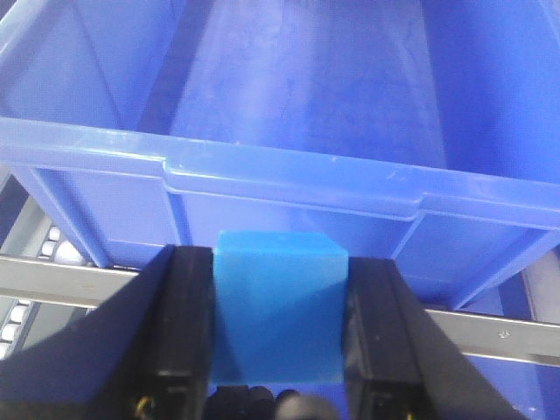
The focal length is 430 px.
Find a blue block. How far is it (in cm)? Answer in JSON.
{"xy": [281, 282], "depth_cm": 10.4}
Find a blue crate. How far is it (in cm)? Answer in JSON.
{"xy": [391, 127], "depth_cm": 45.1}
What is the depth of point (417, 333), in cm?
8.4
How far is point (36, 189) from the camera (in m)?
0.244
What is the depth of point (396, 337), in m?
0.083
